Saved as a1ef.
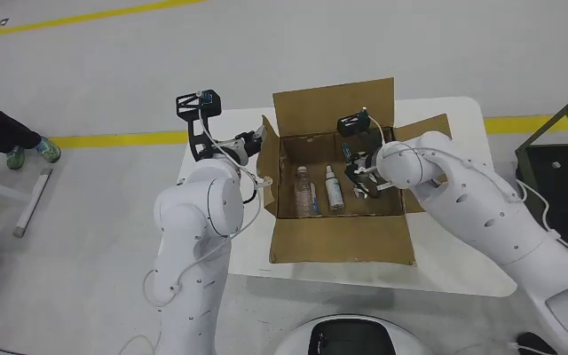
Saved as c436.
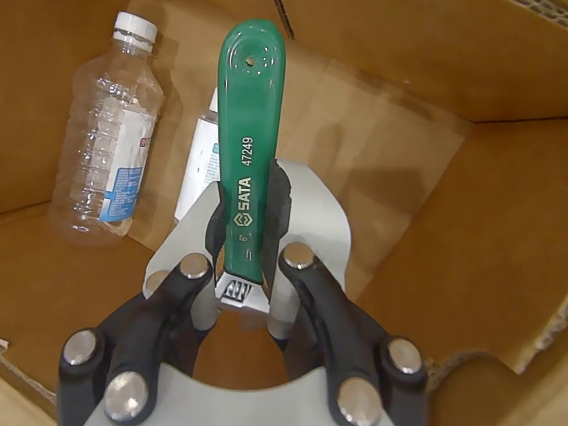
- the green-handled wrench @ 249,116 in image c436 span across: 0.02 metres
